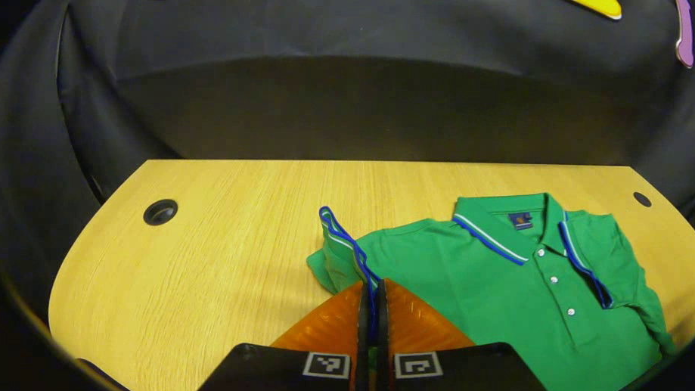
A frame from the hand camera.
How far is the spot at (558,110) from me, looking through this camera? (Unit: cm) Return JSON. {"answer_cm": 24}
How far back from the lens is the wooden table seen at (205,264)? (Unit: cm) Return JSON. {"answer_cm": 21}
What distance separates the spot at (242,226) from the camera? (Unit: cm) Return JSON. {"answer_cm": 25}
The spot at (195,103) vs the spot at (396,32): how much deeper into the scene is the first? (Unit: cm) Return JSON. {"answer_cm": 5}
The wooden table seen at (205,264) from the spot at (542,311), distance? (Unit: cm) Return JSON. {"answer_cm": 33}
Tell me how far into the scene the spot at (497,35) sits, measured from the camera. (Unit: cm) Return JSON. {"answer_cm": 18}
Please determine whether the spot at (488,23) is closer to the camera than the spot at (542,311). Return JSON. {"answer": false}
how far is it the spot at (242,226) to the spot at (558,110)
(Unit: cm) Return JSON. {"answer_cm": 47}
